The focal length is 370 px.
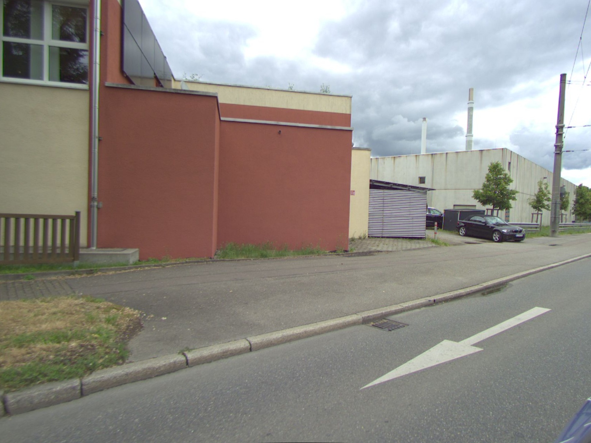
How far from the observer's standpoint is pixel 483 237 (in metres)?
21.4

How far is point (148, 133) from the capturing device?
8717mm

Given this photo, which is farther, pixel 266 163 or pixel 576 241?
pixel 576 241

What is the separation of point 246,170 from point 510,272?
8048 mm

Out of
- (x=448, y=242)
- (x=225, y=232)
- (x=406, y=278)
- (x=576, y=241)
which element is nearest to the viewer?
(x=406, y=278)

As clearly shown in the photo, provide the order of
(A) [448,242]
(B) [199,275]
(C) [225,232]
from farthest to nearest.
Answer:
(A) [448,242] > (C) [225,232] > (B) [199,275]

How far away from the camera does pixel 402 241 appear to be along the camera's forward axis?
15.2 meters

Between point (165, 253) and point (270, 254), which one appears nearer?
point (165, 253)

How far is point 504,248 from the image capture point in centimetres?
1532

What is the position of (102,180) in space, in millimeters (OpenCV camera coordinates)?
(-4464, -907, 8594)

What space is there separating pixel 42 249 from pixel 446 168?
36.2 meters

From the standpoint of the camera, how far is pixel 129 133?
28.3 ft

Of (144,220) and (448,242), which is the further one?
(448,242)

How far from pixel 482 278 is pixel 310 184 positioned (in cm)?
571

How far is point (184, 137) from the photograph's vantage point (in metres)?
8.83

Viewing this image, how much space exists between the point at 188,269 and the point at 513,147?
1405 inches

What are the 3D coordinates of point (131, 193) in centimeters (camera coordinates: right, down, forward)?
(-385, -63, 872)

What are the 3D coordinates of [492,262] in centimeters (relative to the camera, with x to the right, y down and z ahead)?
(612, 121, 1126)

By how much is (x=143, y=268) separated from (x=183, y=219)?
1674mm

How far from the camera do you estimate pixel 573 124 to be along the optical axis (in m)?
25.0

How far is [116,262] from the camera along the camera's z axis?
7.79 meters

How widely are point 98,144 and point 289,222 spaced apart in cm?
577

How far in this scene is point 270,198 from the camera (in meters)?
11.7
